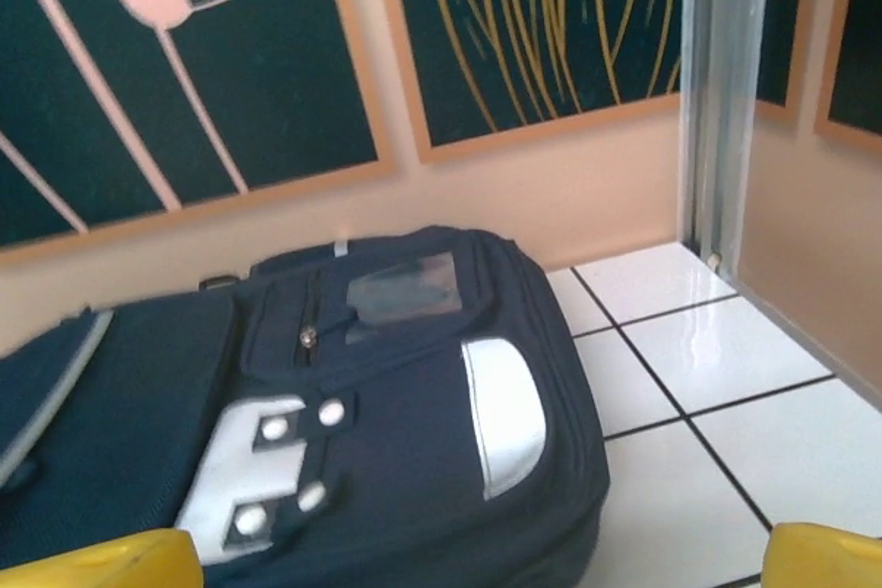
From the camera's view, is the claim 'the zipper at [307, 351] is not left of the strap at [34, 421]' mistaken?
no
Turn this photo upside down. Is the gripper then to the right or left of the zipper at [307, 351]?
left
